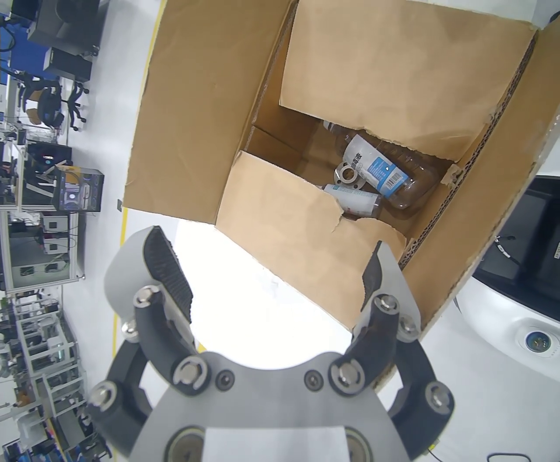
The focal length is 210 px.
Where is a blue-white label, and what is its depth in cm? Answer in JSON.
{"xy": [372, 166], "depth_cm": 28.8}
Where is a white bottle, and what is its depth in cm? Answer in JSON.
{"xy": [356, 202], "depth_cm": 32.6}
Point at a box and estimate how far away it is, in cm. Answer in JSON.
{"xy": [216, 64], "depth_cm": 23.8}
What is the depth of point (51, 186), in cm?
213.9
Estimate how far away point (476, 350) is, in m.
0.695
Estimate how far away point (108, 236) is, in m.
2.298
